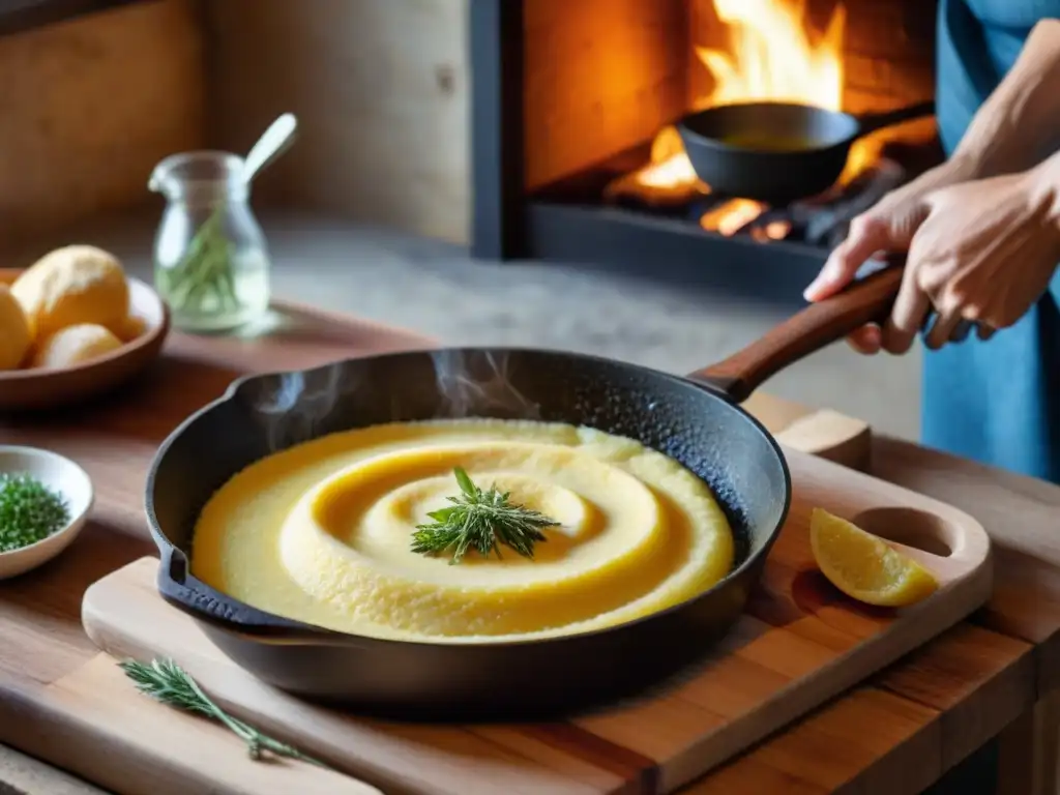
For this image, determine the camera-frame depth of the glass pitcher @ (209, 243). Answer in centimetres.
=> 135.0 cm
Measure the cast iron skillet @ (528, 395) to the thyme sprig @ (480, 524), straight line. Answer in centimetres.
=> 15.8 cm
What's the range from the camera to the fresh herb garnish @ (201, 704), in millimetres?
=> 944 mm
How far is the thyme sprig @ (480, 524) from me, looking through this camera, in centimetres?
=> 98.2 cm
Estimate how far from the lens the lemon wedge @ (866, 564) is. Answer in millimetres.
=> 990 mm
